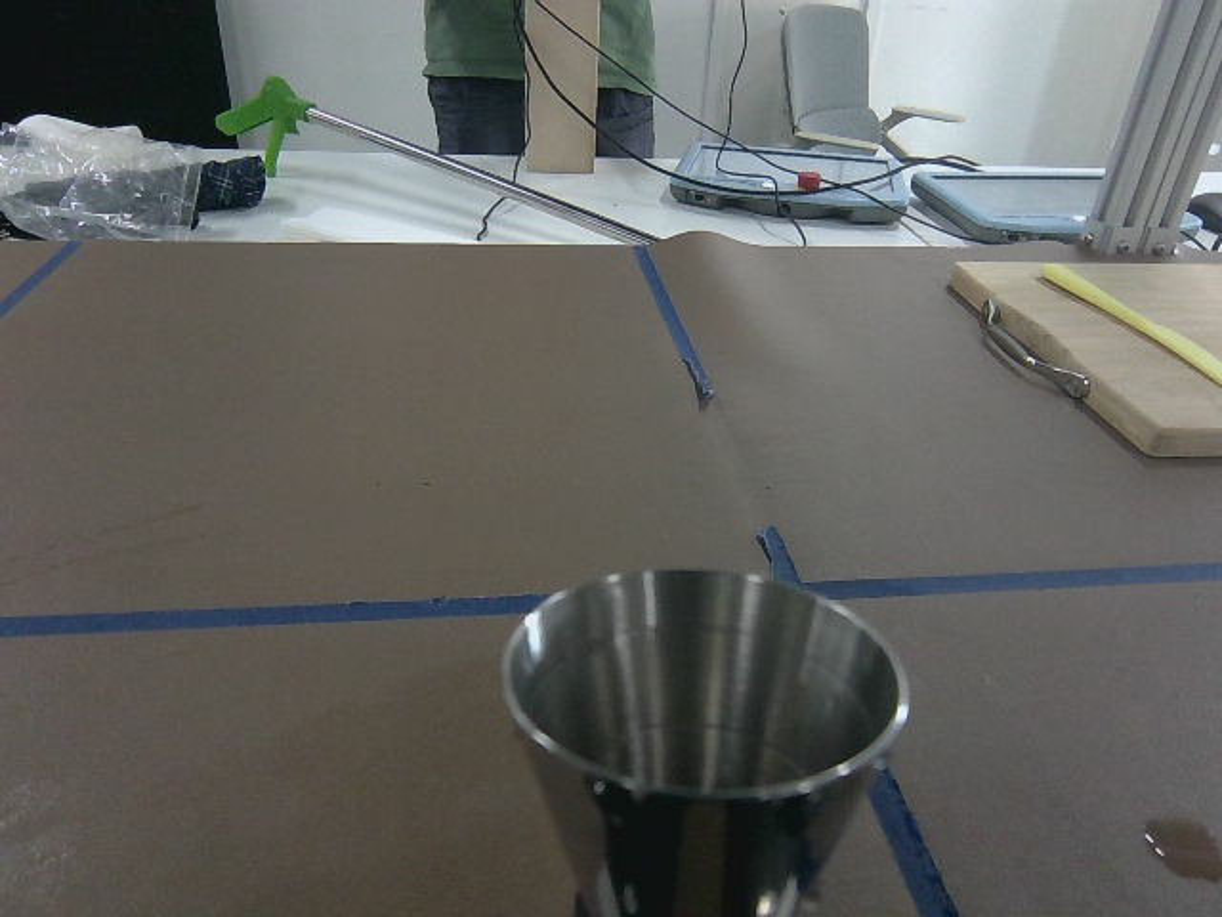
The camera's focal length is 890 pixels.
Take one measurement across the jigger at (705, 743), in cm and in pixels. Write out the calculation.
Real span ≈ 7.3 cm
Opposite edges: (527, 743), (890, 743)
Span in the image = 890 - 527 = 363 px
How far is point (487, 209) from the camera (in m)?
1.076
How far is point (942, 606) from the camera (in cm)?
34.3
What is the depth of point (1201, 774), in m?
0.281
